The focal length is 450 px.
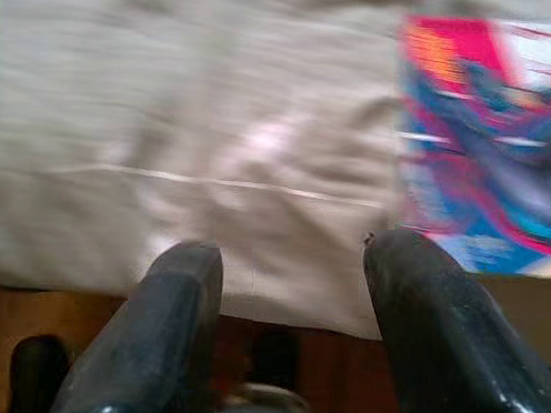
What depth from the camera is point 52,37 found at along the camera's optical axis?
0.258 meters

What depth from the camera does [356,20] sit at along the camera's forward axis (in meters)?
0.253

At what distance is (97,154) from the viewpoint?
0.260 meters

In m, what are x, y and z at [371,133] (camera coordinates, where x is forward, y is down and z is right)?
(0.251, -0.041, 0.054)

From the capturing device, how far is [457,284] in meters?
0.068

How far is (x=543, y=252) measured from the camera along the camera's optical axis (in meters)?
0.232

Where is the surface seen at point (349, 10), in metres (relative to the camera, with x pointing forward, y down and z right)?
(0.254, -0.111, 0.042)

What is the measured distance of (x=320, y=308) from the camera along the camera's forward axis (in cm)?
26.3

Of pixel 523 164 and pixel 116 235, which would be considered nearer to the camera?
pixel 523 164

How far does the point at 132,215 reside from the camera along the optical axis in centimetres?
26.5

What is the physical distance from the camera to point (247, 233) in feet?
0.858

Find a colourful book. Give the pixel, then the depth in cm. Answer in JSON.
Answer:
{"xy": [521, 147], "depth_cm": 23.5}

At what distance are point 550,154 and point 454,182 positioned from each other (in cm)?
5.1

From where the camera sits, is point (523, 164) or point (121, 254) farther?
point (121, 254)

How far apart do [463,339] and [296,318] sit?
21.2cm

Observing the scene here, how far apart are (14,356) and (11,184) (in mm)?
624

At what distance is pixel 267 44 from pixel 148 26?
0.069m
